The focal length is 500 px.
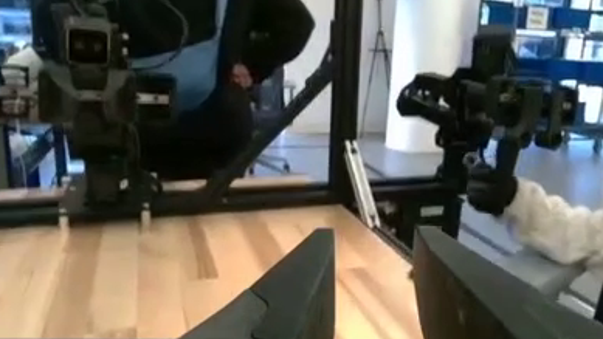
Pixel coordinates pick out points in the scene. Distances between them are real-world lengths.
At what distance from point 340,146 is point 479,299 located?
75.4 cm

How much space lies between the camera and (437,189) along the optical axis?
0.884 m

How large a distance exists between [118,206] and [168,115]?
7.56 inches

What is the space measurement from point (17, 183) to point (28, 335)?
6.429ft

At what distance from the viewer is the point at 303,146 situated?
350.9 cm

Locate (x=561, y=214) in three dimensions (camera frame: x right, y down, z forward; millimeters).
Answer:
(385, 66, 717)

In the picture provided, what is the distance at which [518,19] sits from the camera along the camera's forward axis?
4737 mm

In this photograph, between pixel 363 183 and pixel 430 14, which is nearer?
pixel 363 183

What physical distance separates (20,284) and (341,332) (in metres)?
0.349

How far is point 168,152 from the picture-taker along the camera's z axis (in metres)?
1.027

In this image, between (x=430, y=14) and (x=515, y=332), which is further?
(x=430, y=14)

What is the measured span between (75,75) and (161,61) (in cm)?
42.8

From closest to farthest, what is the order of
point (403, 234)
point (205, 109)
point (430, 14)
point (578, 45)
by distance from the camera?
point (403, 234), point (205, 109), point (430, 14), point (578, 45)

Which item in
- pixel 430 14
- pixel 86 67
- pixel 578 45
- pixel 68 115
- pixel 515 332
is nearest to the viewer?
pixel 515 332

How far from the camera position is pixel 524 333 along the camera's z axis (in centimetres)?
6.1

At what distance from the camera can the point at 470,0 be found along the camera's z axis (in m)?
4.417

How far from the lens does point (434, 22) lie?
4429 millimetres

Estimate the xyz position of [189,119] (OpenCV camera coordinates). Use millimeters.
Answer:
(-221, -100, 1022)

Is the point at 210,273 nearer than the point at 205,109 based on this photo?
Yes

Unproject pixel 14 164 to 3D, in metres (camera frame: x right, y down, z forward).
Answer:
(-1.175, -0.020, 2.132)

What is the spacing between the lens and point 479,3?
460.0 centimetres

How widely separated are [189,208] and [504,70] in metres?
0.591

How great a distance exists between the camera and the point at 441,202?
89.0cm
